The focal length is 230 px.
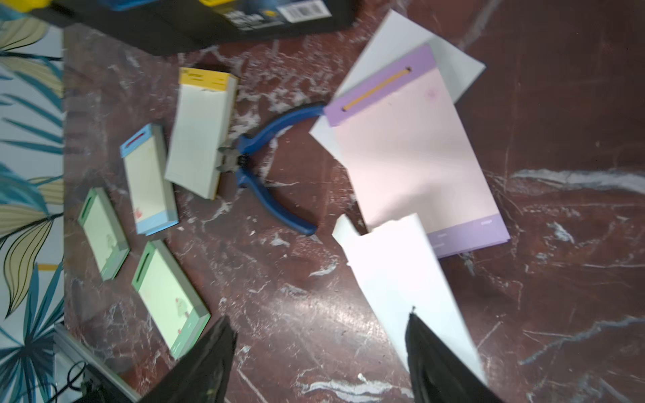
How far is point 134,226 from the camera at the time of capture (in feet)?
1.32

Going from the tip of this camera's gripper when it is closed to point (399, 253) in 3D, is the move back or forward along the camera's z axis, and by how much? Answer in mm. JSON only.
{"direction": "forward", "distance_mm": 81}

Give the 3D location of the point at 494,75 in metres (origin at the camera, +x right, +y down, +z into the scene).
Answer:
(0.130, -0.084, 0.166)

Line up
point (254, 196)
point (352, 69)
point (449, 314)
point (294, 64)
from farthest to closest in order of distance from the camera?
point (254, 196) → point (294, 64) → point (352, 69) → point (449, 314)

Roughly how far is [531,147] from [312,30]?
0.20m

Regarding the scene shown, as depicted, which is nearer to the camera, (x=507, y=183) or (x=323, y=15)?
(x=507, y=183)

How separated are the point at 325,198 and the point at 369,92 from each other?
0.324 ft

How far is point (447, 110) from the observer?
16.6 cm

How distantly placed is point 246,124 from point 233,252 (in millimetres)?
151

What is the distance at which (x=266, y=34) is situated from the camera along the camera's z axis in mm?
237

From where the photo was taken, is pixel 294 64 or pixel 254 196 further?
pixel 254 196

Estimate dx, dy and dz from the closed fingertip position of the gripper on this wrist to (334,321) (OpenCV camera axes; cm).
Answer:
(1.7, 6.6, 13.4)

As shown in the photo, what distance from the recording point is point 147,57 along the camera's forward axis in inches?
14.70

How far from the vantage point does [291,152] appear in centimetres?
24.8

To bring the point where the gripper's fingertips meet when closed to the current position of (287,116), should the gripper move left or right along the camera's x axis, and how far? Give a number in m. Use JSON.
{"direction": "left", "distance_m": 0.030}

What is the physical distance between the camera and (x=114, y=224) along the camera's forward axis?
0.42m

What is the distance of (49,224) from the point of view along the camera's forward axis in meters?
0.57

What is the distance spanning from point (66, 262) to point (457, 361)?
32.37 inches

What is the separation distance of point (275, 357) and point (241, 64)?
0.33 meters

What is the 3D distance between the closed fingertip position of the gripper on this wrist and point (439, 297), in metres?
0.11

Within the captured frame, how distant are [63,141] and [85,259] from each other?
0.28m

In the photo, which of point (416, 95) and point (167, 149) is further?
point (167, 149)

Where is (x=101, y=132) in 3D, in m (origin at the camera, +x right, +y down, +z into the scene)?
(-0.432, -0.123, 0.453)

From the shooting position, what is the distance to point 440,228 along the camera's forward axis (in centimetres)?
17.1

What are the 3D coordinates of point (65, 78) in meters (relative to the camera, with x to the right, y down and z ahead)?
(-0.597, -0.263, 0.535)

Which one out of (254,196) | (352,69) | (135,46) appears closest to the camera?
(352,69)

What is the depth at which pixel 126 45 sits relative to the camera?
0.40 m
